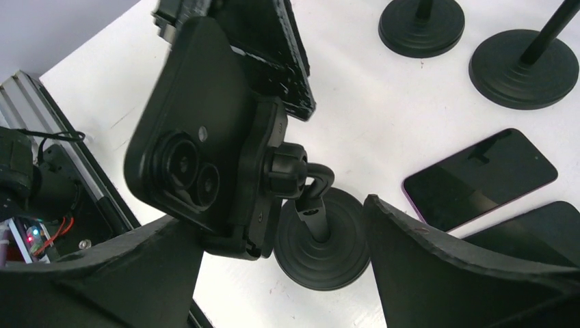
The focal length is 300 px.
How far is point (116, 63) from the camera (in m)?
0.504
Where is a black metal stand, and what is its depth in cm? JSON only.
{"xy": [524, 63], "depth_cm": 34.9}
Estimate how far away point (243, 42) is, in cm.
15.2
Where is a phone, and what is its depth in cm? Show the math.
Location: (500, 169)
Edges: (416, 210), (538, 150)
Size in pixels = √((538 − 416)² + (210 − 150)²) = 136 px
True size ≈ 14.8 cm
Depth = focal length × true size / size in pixels = 300 × 14.8 / 136 = 32.6 cm
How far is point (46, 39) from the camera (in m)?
0.534
